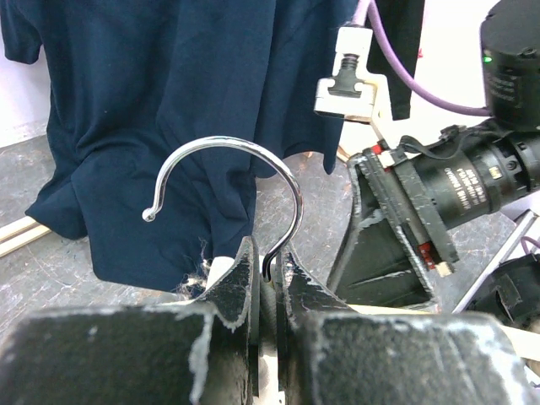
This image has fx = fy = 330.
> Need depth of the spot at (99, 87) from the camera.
0.436 metres
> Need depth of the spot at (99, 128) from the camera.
0.485 metres
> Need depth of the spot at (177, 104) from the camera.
0.418 metres
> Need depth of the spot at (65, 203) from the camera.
0.453 metres
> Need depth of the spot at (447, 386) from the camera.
0.029 metres
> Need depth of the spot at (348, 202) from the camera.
0.630 metres
